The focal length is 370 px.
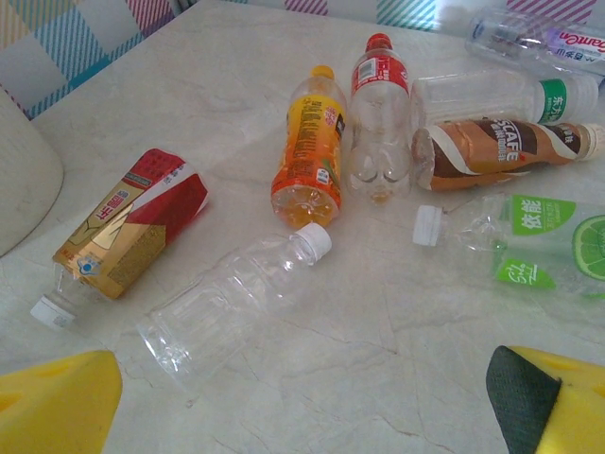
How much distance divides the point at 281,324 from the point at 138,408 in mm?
127

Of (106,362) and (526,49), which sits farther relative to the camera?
(526,49)

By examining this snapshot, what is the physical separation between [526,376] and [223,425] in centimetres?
24.4

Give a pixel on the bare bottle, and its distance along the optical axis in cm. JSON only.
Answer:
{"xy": [232, 303], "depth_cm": 26.3}

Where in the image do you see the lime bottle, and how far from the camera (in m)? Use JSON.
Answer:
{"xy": [529, 246], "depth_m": 0.252}

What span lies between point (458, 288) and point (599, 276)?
0.091 meters

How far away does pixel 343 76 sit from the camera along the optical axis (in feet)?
1.613

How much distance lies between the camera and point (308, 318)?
0.305 meters

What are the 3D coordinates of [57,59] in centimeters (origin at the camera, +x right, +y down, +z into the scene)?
(-40.9, -28.7, 62.4)

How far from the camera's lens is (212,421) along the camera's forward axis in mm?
272

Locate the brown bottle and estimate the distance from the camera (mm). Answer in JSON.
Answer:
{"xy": [501, 151], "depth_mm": 307}

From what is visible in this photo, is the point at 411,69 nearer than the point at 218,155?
No

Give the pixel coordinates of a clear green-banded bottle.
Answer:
(510,95)

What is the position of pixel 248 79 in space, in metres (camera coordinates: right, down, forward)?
(-0.071, -0.211, 0.527)

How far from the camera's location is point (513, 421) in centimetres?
8.3

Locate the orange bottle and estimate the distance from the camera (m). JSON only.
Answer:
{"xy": [307, 156], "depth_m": 0.327}

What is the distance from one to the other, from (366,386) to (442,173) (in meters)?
0.182

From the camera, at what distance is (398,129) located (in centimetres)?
34.8

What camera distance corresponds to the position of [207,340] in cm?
26.1

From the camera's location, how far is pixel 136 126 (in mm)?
509

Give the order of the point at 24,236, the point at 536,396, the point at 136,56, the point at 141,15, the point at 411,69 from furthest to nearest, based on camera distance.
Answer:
the point at 141,15, the point at 136,56, the point at 411,69, the point at 24,236, the point at 536,396

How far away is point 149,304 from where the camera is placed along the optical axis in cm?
34.0
